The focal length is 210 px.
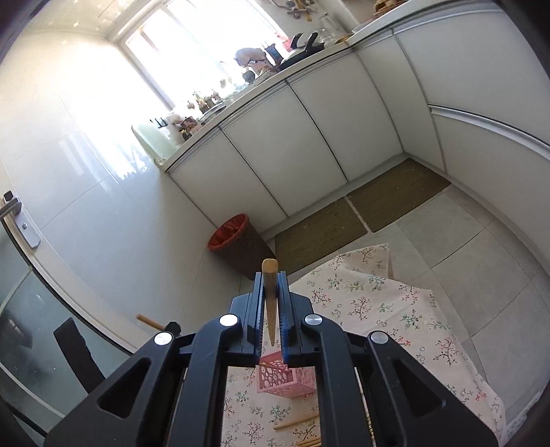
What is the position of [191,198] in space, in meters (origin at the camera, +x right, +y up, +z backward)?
(-0.466, 0.167, -1.171)

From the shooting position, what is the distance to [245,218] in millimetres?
1038

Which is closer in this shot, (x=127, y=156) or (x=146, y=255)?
(x=146, y=255)

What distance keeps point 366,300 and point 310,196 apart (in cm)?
84.3

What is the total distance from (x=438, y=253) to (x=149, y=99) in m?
1.969

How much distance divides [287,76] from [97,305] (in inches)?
44.27

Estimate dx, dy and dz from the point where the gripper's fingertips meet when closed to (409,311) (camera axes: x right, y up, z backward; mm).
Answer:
(264, -125, -191)

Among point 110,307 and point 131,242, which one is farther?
point 131,242

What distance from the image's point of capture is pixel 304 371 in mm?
308

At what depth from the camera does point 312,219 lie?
1.230 meters

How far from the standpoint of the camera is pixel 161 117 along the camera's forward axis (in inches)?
49.47

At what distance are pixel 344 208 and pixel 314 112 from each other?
1.770 ft

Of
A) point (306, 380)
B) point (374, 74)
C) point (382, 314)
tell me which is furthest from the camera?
point (374, 74)

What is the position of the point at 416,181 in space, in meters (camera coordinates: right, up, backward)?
(0.749, 0.234, -0.888)

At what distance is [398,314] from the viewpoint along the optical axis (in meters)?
0.331

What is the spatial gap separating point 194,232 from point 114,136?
682mm

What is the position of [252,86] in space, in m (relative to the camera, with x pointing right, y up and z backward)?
(-0.139, 1.010, -1.277)

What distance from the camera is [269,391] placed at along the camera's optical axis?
0.898 ft

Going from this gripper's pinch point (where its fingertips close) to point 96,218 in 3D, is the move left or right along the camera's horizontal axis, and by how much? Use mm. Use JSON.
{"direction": "left", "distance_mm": 628}

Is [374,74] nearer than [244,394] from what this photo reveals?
No

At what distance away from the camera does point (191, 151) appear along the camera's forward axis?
101.4 centimetres

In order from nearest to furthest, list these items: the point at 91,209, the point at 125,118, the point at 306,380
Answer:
the point at 306,380 < the point at 91,209 < the point at 125,118

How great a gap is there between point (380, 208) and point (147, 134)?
53.50 inches

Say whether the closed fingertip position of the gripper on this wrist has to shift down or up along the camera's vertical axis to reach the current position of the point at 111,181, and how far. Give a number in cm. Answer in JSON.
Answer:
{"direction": "up", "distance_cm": 22.9}

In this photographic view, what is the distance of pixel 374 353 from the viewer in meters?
0.055

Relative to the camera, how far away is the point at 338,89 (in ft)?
2.768

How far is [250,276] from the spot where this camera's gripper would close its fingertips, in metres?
1.047
